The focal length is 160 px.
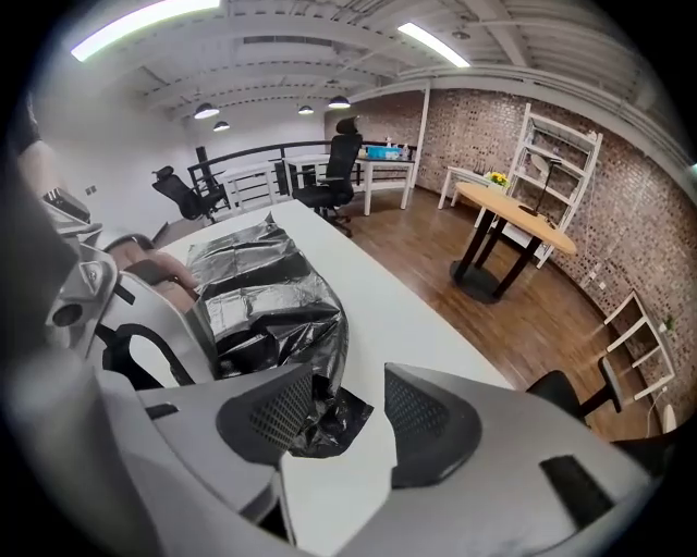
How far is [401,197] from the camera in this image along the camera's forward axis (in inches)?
113.22

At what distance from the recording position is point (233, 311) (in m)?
0.19

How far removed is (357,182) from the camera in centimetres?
295.5

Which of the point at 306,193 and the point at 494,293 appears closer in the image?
the point at 494,293

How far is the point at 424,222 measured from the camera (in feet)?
7.00

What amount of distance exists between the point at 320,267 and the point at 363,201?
2.70 m

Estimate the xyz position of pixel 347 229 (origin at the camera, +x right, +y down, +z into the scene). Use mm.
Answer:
(-34, -595, 1799)

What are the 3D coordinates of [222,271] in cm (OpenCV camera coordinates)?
(-22.1, -1.8, 24.1)

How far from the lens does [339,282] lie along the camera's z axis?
23.7cm

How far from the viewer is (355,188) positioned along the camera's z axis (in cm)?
298.5

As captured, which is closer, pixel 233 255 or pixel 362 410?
pixel 362 410

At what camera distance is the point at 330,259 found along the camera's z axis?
0.900 ft

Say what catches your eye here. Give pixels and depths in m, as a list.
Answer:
- bag [255,279]: 0.231 m

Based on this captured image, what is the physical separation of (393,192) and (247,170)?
107.03 inches

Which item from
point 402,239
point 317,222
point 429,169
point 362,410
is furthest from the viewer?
point 429,169

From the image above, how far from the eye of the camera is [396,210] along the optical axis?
2.39m

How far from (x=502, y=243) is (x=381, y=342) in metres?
2.89

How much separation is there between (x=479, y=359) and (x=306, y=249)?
0.31 metres
